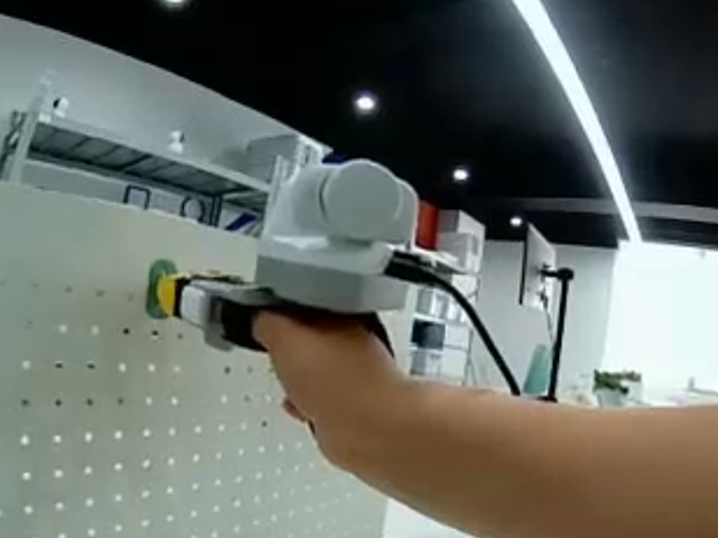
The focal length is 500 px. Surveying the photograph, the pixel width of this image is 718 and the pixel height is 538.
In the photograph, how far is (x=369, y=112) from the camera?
13.594ft

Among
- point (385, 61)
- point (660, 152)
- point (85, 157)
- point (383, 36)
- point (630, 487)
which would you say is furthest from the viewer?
point (660, 152)

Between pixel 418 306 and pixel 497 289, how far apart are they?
1640 millimetres

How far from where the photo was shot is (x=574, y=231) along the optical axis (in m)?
5.551

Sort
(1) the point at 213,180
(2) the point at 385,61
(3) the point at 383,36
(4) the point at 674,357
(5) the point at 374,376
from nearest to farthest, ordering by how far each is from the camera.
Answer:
(5) the point at 374,376
(1) the point at 213,180
(3) the point at 383,36
(2) the point at 385,61
(4) the point at 674,357

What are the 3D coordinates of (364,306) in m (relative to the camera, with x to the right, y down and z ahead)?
(0.003, 0.018, 0.241)

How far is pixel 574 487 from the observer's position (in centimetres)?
15.7

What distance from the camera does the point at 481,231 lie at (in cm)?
559.0

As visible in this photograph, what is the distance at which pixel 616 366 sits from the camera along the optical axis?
5020 millimetres

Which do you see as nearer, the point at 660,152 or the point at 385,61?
the point at 385,61

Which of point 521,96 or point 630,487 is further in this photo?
point 521,96

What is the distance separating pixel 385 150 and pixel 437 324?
1.810m

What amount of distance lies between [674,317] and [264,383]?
5.805 m

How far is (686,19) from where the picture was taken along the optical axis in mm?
2068

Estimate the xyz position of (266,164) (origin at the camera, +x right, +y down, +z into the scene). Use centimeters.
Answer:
(-59.8, -70.0, 315.3)

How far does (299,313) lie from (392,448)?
0.084 meters

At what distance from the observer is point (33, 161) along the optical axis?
87.68 inches

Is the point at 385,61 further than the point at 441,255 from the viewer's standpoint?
No

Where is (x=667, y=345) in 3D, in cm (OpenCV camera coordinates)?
(354.3, 73.0, 482.5)

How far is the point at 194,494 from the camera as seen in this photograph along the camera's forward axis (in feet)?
1.237

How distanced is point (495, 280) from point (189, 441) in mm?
5580

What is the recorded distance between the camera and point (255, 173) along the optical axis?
10.471 ft

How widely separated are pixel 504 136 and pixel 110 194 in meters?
3.247
